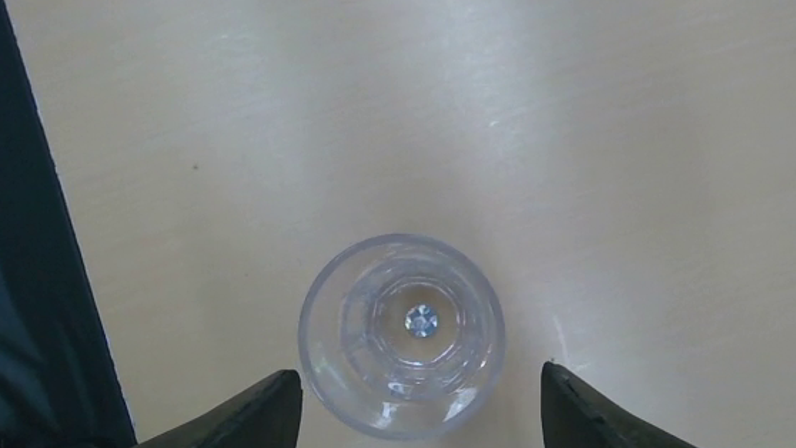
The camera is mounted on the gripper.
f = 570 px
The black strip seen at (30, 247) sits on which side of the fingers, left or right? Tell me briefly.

Left!

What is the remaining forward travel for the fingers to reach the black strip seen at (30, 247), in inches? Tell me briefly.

3.9 inches forward.

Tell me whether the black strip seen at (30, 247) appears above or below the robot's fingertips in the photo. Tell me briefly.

In the photo, the black strip seen at (30, 247) is above the robot's fingertips.

